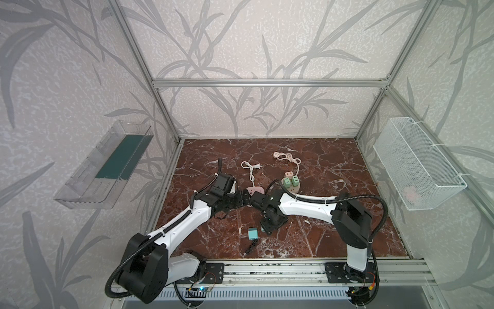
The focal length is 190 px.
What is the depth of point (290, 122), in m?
1.199
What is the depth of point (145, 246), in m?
0.413
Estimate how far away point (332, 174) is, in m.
1.070
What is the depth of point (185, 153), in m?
1.167
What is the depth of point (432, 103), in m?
0.752
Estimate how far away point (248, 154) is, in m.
1.156
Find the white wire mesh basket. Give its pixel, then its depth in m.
(427, 185), 0.625 m
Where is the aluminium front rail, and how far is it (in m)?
(396, 272), 0.769 m
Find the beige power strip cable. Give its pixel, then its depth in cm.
(279, 155), 112.6 cm
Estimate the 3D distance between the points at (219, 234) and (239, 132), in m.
0.648
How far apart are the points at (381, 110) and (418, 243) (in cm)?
67.8
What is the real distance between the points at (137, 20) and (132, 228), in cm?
87.8
